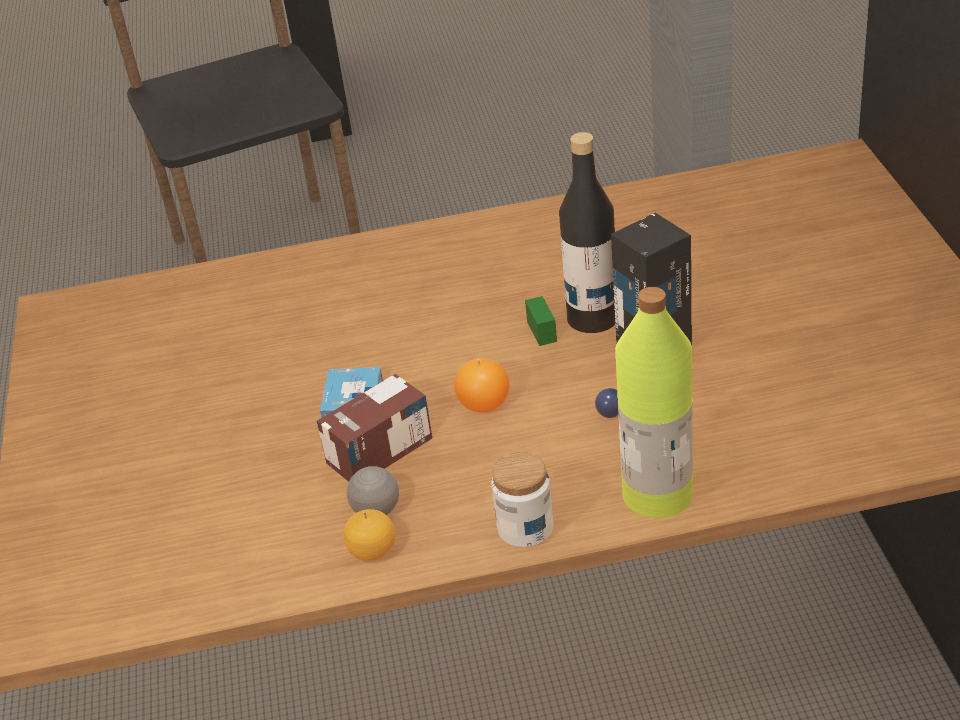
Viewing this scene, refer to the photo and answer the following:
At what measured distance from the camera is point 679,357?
1628mm

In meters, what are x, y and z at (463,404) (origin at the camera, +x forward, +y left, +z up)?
(1.936, 0.022, -0.060)

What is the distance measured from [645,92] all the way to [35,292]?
179.3 centimetres

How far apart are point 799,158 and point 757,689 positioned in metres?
0.913

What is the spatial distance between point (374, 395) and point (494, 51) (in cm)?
275.5

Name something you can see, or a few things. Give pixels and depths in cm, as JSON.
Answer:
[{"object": "bottle", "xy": [587, 244], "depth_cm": 197.0}]

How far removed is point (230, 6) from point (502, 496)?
3.585m

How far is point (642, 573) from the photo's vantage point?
2716 mm

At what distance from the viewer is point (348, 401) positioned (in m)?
1.954

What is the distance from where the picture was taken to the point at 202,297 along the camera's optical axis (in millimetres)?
2234

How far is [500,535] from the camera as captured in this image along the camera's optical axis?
5.768ft

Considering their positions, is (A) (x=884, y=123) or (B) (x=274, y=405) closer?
(B) (x=274, y=405)

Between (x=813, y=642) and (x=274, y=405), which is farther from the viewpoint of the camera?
(x=813, y=642)

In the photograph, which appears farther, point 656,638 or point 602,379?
point 656,638

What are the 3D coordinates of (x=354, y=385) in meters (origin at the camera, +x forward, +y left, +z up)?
(1.980, 0.174, -0.035)

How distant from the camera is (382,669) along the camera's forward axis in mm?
2598

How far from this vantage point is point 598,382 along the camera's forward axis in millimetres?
1981

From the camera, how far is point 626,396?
1667 mm
